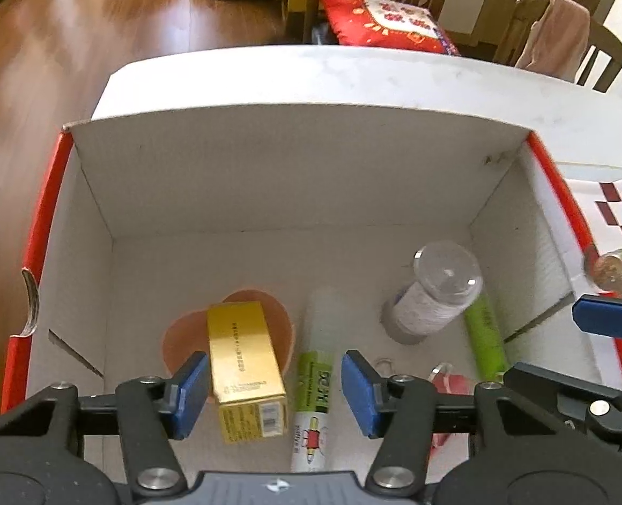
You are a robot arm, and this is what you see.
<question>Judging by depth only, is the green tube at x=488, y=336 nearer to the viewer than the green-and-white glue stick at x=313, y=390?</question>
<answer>No</answer>
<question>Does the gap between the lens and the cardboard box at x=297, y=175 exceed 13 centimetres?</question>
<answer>Yes</answer>
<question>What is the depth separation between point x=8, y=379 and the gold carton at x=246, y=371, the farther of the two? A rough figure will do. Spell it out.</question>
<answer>Seven centimetres</answer>
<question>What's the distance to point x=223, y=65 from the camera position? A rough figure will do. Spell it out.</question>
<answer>Thirty-nine centimetres</answer>
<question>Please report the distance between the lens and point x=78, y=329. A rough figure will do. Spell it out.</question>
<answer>Eighteen centimetres</answer>
